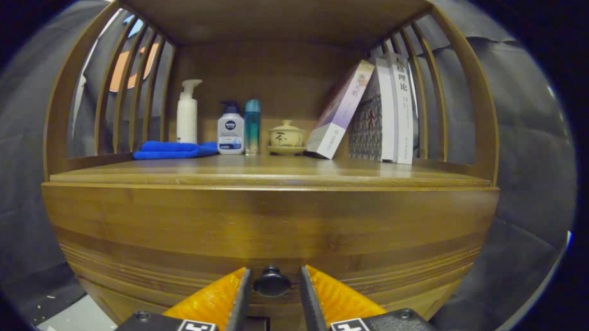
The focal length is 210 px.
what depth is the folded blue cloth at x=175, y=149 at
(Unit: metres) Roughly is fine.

0.32

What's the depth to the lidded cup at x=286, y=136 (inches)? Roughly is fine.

16

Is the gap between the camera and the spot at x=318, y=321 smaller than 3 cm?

no

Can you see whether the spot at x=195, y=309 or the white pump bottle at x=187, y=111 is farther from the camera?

white pump bottle at x=187, y=111

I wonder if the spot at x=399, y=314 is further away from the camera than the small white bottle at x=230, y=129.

no

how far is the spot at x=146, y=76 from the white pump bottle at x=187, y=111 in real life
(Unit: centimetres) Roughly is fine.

15

